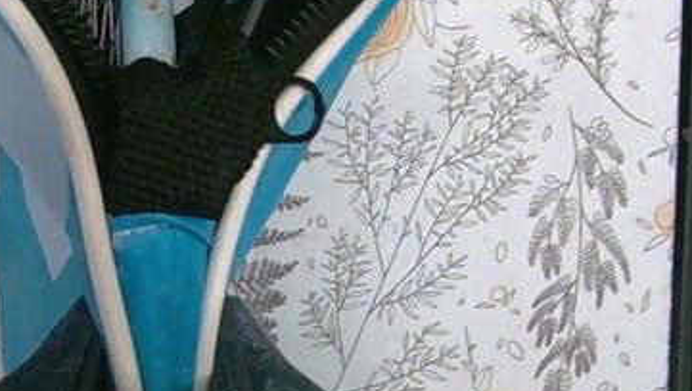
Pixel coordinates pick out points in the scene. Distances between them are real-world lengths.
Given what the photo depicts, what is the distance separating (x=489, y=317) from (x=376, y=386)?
5.1cm

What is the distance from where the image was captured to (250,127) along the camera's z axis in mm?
104

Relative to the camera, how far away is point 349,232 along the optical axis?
12.79 inches

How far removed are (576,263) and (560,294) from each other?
0.013 meters

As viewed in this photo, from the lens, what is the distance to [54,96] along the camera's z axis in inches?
3.77

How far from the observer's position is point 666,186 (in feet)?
1.081

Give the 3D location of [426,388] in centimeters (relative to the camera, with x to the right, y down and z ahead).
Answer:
(3.0, 7.6, 33.6)

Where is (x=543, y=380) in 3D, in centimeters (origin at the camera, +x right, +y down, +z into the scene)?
(7.4, 7.2, 33.8)

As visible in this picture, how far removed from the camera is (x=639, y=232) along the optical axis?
0.332m

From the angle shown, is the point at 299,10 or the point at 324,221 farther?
the point at 324,221

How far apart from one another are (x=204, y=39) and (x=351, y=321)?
23.3 centimetres

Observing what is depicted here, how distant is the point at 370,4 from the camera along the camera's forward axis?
0.382 ft

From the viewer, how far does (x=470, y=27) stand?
0.316 m

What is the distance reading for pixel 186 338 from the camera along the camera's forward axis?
0.099 metres

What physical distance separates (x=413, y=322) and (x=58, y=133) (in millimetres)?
247

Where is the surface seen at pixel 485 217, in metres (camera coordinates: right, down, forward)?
(0.050, 0.009, 0.327)

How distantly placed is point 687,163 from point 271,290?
6.25 inches

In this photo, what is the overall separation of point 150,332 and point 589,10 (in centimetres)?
25.9

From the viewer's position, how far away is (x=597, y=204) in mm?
329

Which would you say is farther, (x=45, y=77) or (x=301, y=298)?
(x=301, y=298)
